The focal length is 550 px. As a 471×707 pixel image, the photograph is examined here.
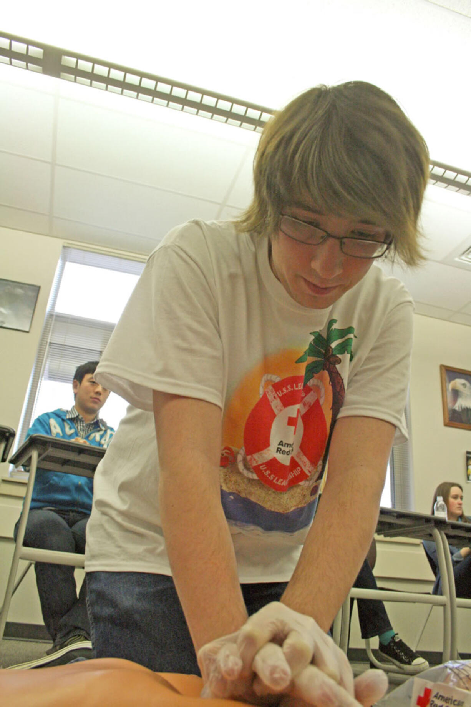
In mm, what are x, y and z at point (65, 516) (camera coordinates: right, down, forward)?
(-755, 726, 2422)

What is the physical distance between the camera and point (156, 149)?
126 inches

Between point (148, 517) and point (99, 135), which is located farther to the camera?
point (99, 135)

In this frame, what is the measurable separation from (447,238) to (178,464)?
353 centimetres

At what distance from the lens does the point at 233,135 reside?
3.09m

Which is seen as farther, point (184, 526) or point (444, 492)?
point (444, 492)

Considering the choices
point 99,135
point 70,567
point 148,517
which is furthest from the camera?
point 99,135

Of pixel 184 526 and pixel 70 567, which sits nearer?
pixel 184 526

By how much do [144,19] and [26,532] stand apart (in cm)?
227

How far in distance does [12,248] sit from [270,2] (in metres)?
2.54

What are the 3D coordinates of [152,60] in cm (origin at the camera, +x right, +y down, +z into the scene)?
(-41, -144, 267)

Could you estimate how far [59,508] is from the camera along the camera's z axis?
2.44 m

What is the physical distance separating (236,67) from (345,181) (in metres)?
2.32

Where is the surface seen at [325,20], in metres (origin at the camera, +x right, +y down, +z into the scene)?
(0.40, -1.46, 2.39)

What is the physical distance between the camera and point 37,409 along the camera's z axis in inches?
145

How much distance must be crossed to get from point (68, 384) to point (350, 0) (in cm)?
281

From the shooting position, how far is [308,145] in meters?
0.70

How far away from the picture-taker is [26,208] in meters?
3.80

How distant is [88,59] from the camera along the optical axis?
253 centimetres

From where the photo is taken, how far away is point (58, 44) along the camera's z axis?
2646mm

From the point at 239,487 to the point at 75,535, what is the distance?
1.74 meters

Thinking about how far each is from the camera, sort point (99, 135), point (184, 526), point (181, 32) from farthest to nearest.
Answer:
point (99, 135), point (181, 32), point (184, 526)

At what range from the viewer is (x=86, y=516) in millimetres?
2484
